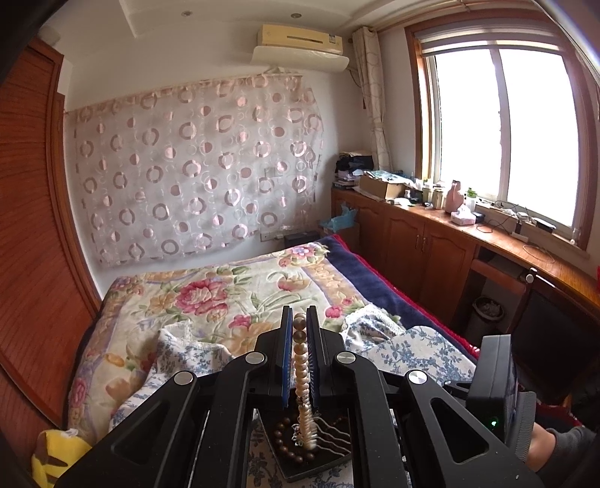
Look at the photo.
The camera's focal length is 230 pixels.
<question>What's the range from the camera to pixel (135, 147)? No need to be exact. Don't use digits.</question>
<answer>one hundred thirty-six centimetres</answer>
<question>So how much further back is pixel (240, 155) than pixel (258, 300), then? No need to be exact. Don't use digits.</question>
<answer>seventy-three centimetres</answer>
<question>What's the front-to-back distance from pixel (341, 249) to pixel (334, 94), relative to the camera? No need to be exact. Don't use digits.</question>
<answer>forty-three centimetres</answer>
